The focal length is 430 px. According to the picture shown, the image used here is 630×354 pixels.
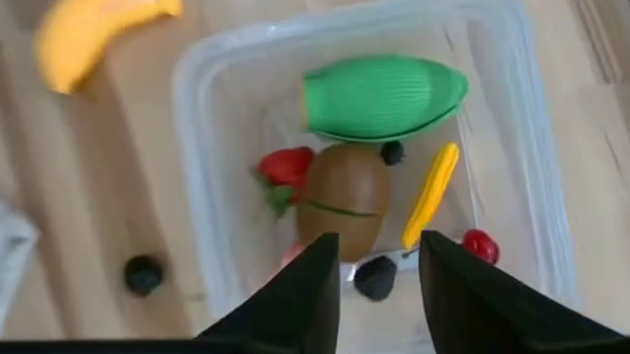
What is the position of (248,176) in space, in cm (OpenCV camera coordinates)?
(-4.1, -0.1, 27.3)

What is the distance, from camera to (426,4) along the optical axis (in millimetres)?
253

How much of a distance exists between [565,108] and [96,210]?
0.298m

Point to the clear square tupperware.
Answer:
[197, 81]

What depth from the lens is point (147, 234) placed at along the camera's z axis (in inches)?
11.17

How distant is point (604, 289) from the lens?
0.243 m

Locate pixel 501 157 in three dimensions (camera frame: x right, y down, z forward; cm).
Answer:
(11.1, -1.2, 24.9)

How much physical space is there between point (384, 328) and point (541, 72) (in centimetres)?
18.0

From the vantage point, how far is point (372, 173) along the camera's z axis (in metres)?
0.215

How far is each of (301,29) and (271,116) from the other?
5.6 centimetres

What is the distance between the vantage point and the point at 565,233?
245 millimetres

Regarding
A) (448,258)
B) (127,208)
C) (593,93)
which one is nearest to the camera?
(448,258)

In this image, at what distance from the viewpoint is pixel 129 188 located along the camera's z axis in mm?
285

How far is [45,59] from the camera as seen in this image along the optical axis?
0.876 ft

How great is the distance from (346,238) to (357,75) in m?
0.083

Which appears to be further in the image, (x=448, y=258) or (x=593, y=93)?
(x=593, y=93)

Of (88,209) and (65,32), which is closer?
(65,32)

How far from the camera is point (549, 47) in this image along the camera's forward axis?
0.800ft
